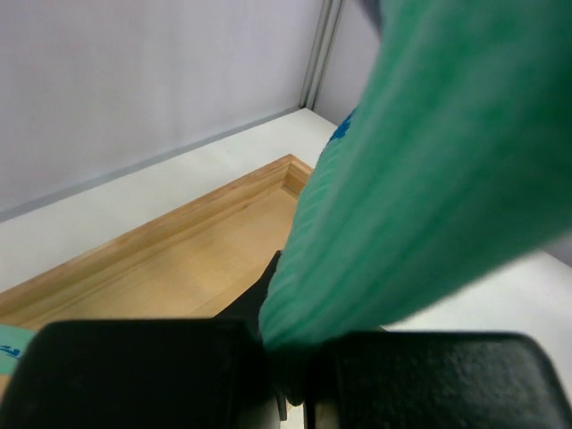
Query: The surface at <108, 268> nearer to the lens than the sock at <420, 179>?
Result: No
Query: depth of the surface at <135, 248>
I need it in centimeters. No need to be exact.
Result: 38
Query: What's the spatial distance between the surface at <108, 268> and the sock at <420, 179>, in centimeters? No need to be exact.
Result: 38
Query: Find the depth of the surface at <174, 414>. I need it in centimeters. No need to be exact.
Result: 3
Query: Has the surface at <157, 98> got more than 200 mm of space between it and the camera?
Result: Yes
